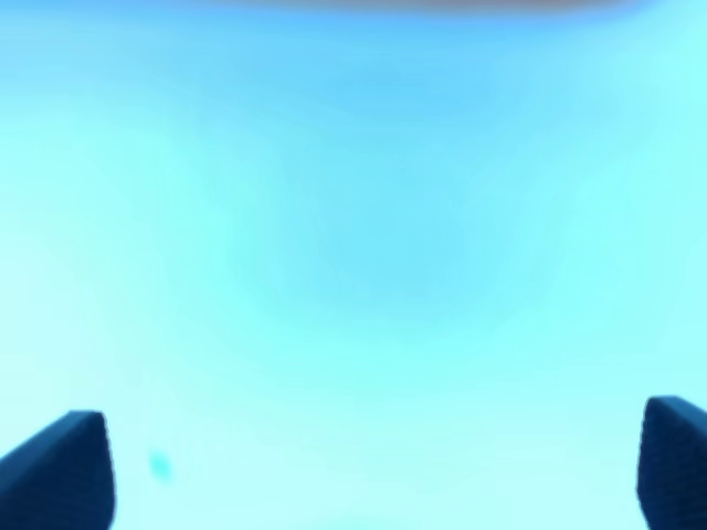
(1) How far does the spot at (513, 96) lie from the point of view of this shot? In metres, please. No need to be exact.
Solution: Its depth is about 0.24m.
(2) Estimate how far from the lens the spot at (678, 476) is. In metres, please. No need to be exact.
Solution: It's about 0.11m away.
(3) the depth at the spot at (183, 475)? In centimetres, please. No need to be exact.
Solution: Depth: 24cm.
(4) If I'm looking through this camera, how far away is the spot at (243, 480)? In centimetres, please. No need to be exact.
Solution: Maybe 24cm.
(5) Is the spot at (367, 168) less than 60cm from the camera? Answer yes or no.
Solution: yes
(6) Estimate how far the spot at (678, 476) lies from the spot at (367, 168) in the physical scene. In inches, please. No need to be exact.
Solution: Somewhere around 6in.
